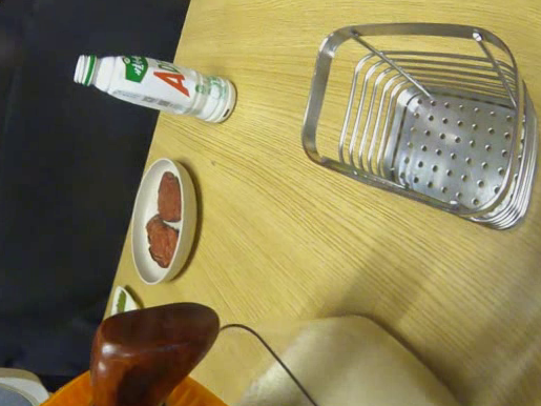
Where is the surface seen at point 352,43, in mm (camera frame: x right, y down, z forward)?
(94, -162, 282)

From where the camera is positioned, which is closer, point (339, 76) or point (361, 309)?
point (361, 309)

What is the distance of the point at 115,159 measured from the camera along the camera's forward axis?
2.418 ft

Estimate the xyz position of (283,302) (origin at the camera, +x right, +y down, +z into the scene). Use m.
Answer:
(0.018, 0.110, 0.329)

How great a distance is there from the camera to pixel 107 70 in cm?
33.2

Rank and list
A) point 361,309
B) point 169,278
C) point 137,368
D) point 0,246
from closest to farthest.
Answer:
1. point 137,368
2. point 361,309
3. point 169,278
4. point 0,246

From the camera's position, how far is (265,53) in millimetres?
388

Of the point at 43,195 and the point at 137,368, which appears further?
the point at 43,195

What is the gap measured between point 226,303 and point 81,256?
0.59 metres

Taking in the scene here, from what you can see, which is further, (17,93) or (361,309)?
(17,93)

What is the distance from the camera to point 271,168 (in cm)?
37.3

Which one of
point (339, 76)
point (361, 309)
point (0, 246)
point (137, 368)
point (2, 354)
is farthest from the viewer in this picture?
point (2, 354)

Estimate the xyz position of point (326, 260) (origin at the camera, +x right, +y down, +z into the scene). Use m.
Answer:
(0.052, 0.055, 0.296)

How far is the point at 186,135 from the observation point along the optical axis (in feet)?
1.82

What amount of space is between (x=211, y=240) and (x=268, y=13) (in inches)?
13.94

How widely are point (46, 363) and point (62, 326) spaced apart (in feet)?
0.79

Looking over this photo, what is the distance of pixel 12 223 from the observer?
0.64 meters

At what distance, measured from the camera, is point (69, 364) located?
0.95m

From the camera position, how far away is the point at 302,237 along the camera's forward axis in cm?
32.5

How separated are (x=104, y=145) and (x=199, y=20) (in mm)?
398

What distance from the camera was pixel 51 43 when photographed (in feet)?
1.73

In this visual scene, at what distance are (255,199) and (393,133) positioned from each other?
0.19 meters

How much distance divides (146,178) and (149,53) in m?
0.35
